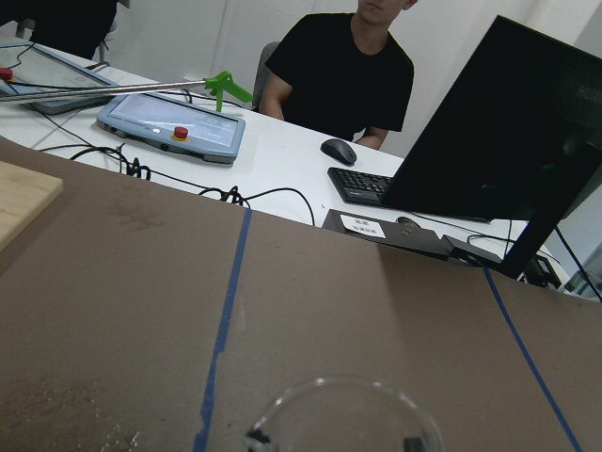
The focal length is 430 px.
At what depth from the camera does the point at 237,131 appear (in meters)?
1.04

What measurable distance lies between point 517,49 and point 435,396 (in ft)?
1.48

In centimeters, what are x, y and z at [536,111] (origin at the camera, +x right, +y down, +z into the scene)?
(35.9, -17.3, 66.6)

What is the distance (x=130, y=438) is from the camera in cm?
33.2

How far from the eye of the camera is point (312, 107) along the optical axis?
1.51 meters

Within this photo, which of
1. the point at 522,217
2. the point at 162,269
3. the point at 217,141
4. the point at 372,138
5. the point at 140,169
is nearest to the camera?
the point at 162,269

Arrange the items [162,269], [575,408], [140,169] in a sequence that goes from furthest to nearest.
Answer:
1. [140,169]
2. [575,408]
3. [162,269]

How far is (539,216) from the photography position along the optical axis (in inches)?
29.20

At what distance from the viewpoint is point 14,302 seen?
395 mm

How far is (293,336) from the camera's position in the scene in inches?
18.55

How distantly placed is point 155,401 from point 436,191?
1.790 feet

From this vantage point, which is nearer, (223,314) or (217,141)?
(223,314)

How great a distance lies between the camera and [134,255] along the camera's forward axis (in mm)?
493

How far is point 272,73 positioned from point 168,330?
4.002ft

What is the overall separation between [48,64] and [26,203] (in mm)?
691

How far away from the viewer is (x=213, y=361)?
0.41 m

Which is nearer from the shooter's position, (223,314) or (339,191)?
(223,314)

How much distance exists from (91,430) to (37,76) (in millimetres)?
878

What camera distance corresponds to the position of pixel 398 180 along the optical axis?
69.1 cm

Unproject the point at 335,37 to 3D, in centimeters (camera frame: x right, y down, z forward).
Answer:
(10.8, -61.0, 141.6)

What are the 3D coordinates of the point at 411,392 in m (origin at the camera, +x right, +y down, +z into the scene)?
(0.116, 0.177, 0.460)

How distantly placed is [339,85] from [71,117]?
2.816 ft

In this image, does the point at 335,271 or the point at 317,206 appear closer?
the point at 335,271
